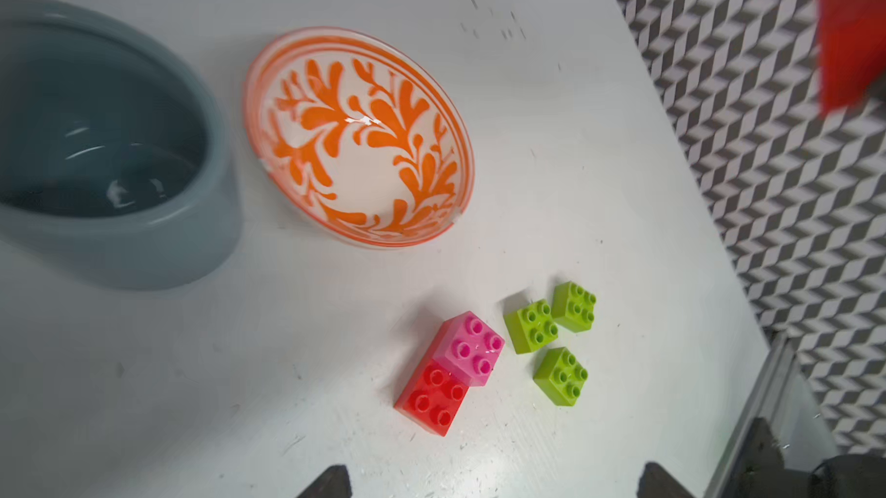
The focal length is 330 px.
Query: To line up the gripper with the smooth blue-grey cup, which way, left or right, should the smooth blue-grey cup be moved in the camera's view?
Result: right
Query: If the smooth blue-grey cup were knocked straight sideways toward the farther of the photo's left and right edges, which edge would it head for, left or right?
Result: right
